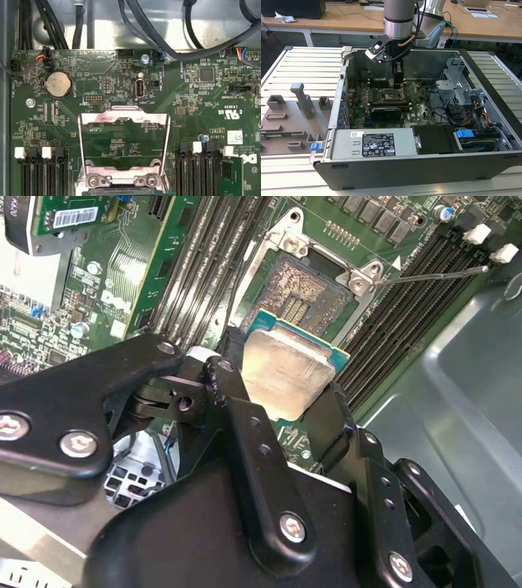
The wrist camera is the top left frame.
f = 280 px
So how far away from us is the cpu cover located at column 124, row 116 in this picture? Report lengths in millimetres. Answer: Looks like 226 mm.
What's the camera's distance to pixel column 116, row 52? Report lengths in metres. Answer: Somewhere near 0.235 m.
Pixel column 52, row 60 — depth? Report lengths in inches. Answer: Approximately 9.1 in.
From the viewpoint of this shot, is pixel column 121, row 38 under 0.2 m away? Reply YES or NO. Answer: NO
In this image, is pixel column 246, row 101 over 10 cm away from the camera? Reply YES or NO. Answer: YES
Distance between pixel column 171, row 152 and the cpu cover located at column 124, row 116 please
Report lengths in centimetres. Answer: Looks like 4.9 cm.
